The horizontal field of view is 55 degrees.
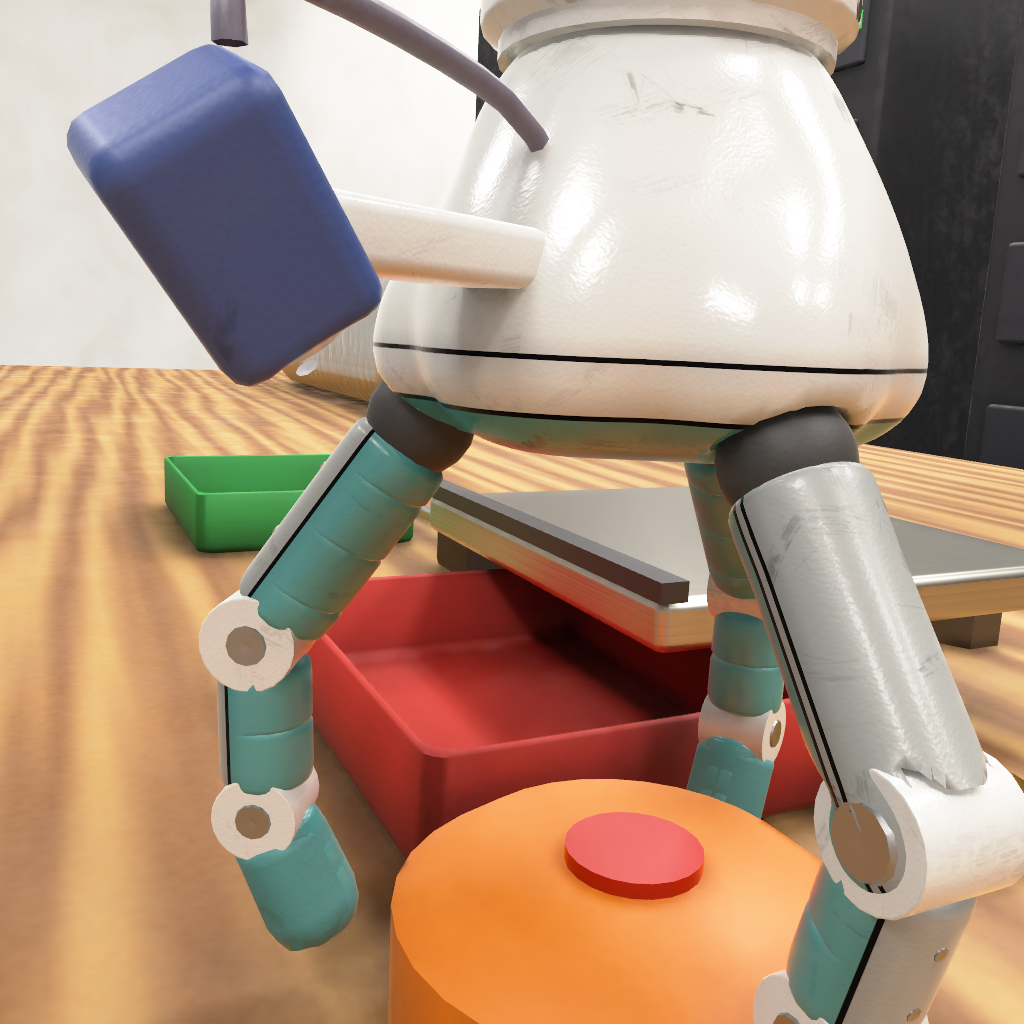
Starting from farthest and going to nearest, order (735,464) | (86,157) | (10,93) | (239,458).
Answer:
1. (10,93)
2. (239,458)
3. (735,464)
4. (86,157)

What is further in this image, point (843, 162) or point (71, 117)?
point (71, 117)

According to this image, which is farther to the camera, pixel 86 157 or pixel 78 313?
pixel 78 313

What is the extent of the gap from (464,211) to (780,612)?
7.0 cm

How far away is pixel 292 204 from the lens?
0.285 feet

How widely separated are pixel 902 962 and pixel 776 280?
84 mm

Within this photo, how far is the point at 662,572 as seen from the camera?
0.902 feet

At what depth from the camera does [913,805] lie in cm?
10.8

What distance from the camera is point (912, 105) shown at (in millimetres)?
2111

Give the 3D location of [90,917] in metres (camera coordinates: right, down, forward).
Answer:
(-0.093, 0.089, 0.215)

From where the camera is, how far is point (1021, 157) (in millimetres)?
1732

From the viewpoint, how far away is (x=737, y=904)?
17.1 centimetres

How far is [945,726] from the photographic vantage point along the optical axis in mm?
113

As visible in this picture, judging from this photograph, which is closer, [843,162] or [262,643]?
[843,162]

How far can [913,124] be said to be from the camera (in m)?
2.12

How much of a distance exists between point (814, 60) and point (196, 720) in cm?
26.9

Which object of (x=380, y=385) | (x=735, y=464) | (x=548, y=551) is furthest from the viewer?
(x=548, y=551)

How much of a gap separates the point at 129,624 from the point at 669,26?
358 mm

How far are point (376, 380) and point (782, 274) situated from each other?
139.5 centimetres

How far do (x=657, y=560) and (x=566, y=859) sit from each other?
0.15m

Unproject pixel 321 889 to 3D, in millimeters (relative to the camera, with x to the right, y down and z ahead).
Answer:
(-36, 71, 183)

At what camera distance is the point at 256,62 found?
14.134ft

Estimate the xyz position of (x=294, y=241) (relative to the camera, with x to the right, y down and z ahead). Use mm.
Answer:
(-20, -24, 89)
